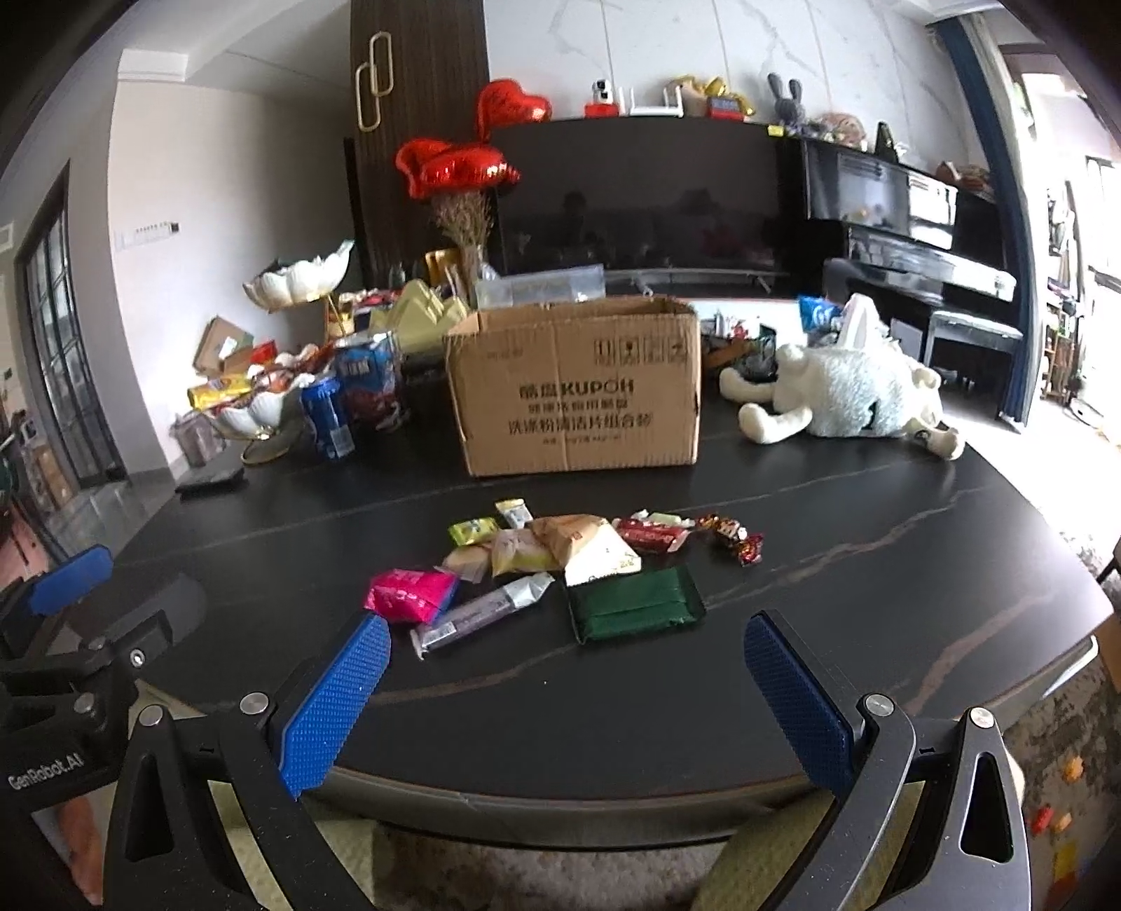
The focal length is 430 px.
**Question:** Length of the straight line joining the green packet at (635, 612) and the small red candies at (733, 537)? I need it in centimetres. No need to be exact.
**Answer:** It comes to 10 centimetres.

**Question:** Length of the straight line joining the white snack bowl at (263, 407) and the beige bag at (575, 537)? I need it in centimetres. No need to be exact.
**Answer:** It comes to 47 centimetres.

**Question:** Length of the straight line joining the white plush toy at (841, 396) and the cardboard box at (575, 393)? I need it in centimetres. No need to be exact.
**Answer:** It comes to 31 centimetres.

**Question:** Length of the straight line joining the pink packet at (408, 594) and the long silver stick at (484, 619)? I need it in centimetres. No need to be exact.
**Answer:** It comes to 5 centimetres.

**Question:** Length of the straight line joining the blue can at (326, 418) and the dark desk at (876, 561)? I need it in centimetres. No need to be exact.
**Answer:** It comes to 61 centimetres.

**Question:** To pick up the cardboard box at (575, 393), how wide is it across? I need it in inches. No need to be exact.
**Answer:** About 9 inches across.

